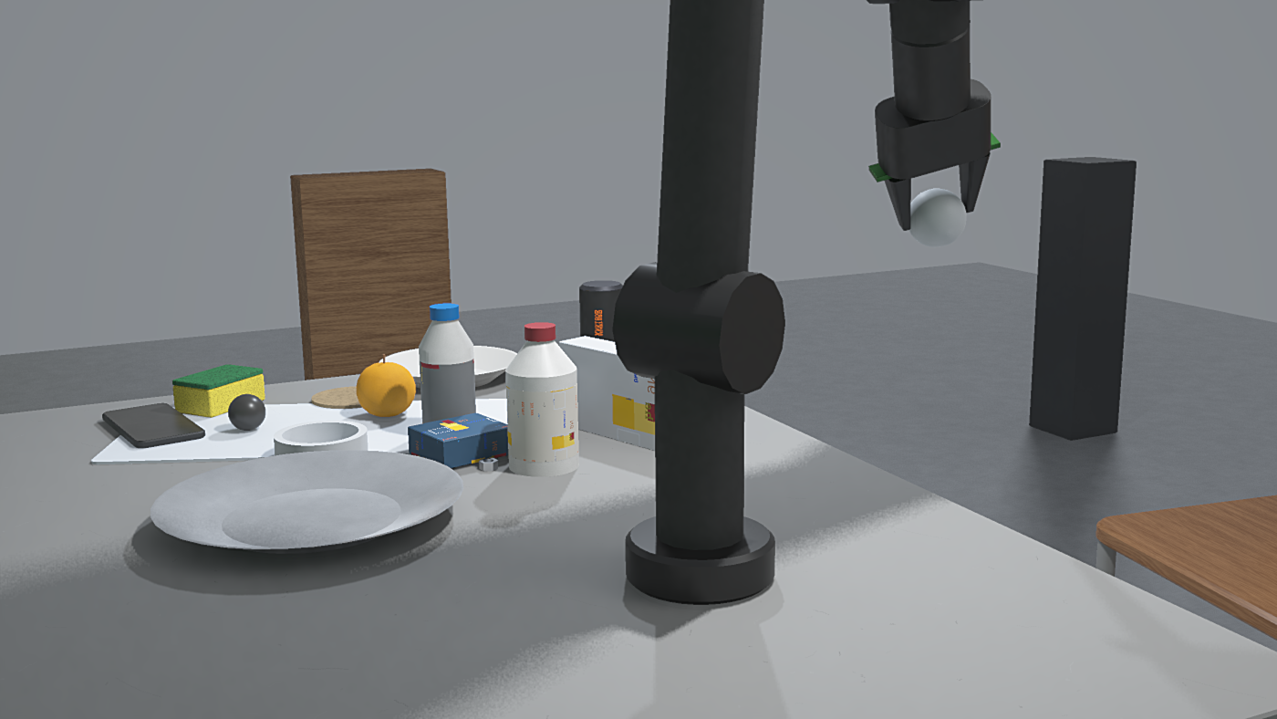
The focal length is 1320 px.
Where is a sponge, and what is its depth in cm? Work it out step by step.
Position in the image: (216, 389)
Edges: (174, 403), (263, 378)
Span in the image = √((263 − 174)² + (403 − 378)²) = 92 px
Actual span ≈ 10.2 cm
Distance from the camera = focal length × actual span / span in the image = 1320 × 10.2 / 92 = 146.3 cm
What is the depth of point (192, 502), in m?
1.166
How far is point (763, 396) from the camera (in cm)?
460.1
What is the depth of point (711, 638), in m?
0.916
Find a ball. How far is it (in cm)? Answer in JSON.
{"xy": [246, 411], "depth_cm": 141.4}
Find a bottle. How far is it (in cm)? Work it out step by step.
Position in the image: (542, 406)
Edges: (539, 322), (544, 476)
Span in the image = √((544 − 539)² + (476 − 322)²) = 154 px
Actual span ≈ 14.8 cm
Distance from the camera = focal length × actual span / span in the image = 1320 × 14.8 / 154 = 126.9 cm
